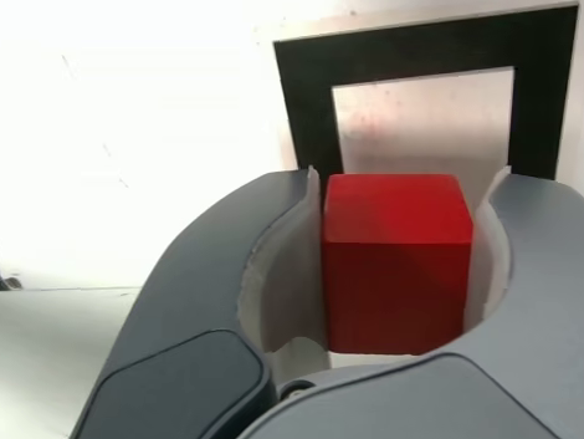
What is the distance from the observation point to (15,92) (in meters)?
0.193

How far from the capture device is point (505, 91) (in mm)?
162

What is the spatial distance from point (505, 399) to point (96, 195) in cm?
19.9

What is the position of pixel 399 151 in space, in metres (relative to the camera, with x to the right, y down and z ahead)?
(0.041, -0.026, 0.182)

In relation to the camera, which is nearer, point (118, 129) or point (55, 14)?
point (55, 14)

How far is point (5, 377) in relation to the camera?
31.8 centimetres

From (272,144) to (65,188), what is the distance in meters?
0.098

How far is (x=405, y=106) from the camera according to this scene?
0.171 metres

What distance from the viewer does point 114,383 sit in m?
0.070

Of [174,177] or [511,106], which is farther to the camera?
[174,177]

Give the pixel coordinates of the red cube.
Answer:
[396,258]

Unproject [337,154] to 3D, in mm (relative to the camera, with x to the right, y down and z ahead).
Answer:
(18, -25, 187)

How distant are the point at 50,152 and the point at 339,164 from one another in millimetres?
122

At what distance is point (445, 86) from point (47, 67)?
0.146m

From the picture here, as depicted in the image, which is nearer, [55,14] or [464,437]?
[464,437]

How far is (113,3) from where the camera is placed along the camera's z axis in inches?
6.57

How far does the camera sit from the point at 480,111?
167 millimetres

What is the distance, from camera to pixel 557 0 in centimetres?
14.4
